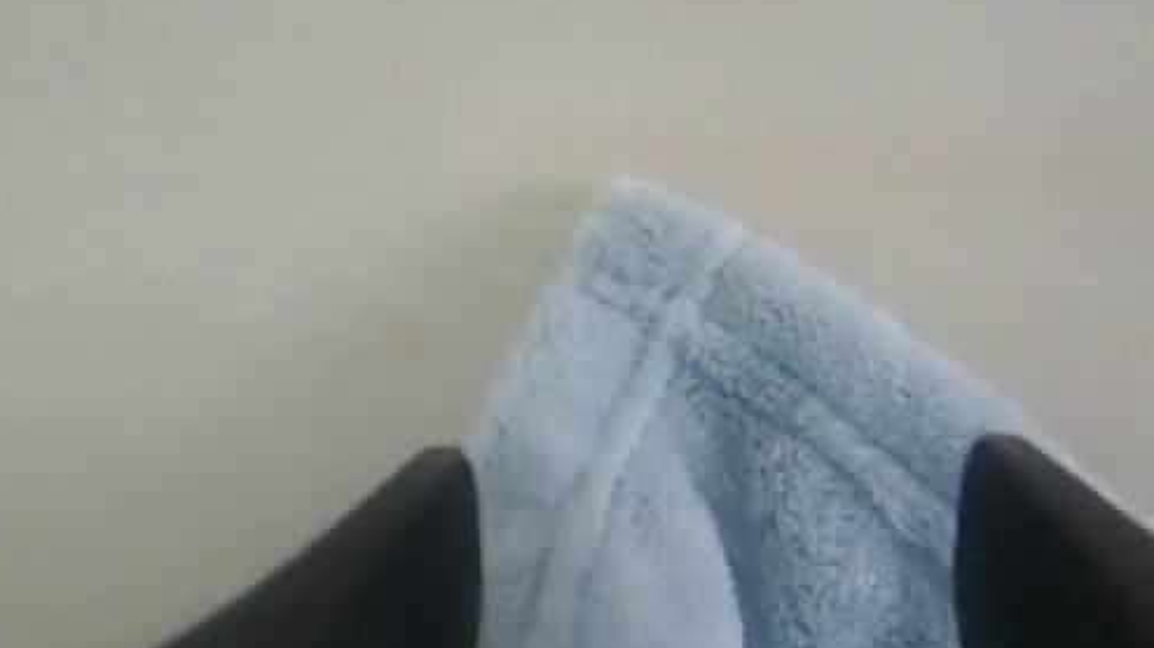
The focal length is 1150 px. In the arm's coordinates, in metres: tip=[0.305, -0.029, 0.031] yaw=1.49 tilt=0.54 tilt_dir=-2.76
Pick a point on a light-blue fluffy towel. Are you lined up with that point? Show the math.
Light-blue fluffy towel: at (771, 557)
Where the gripper would land: (799, 540)
Error right in the image ≈ -0.004 m
Error up in the image ≈ -0.002 m
Image right, in the arm's axes = (cos(yaw), sin(yaw)) = (cos(1.49), sin(1.49)) = (0.081, 0.997)
Image up, in the arm's axes = (-sin(yaw), cos(yaw)) = (-0.997, 0.081)
Move = error right × image right + error up × image up = -0.004 × (0.081, 0.997) + (-0.002) × (-0.997, 0.081) = (0.002, -0.004) m
Goal = tip + move = (0.305, -0.029) + (0.002, -0.004) = (0.307, -0.033) m
Distance to move = √(0.002² + (-0.004)²) = 0.004 m
Lined up (within 0.02 m)? 0.004 < 0.02, so yes
